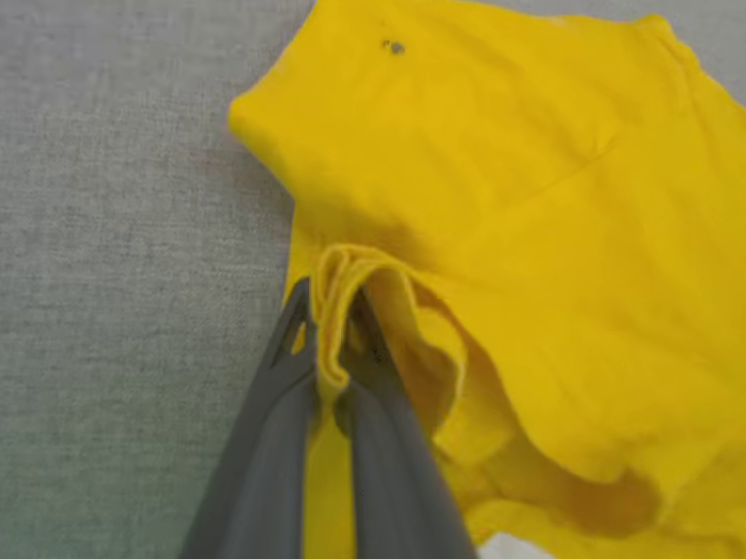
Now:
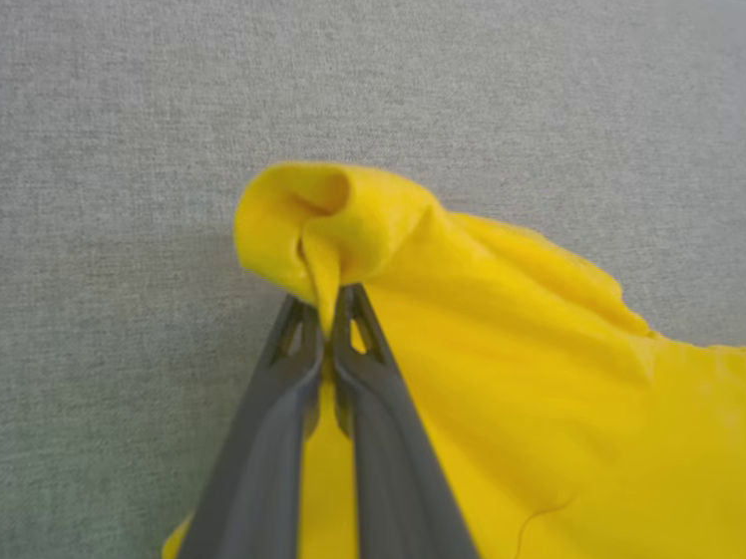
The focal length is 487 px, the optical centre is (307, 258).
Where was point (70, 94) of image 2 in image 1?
[284, 8]
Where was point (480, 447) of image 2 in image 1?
[671, 351]
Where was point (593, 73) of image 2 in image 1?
[741, 53]
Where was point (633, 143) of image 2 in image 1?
out of view
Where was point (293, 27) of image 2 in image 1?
out of view
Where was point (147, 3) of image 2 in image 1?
out of view
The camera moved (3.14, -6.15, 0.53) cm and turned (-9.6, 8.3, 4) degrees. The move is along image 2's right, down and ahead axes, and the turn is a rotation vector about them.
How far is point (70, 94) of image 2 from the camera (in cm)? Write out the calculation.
In image 1: (284, 8)
Lens distortion: small
Without the rotation = (284, 8) rotated by (9.6, -8.3, -4) degrees = (182, -108)
Parallax in y = -108 − 94 = -202 px
Pixels from centre = -108 − 258 = -366 px
Depth = (focal length × move down − pixels from centre × move ahead) ÷ parallax = (487 × (-6.15) − (-366) × 0.53) ÷ (-202) = (-2995.05 − (-193.98)) ÷ (-202) = -2801.07 ÷ (-202) = 13.9 cm
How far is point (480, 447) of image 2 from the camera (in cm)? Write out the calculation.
In image 1: (671, 351)
Lens distortion: too large to triangulate
Depth ≈ 14.6 cm
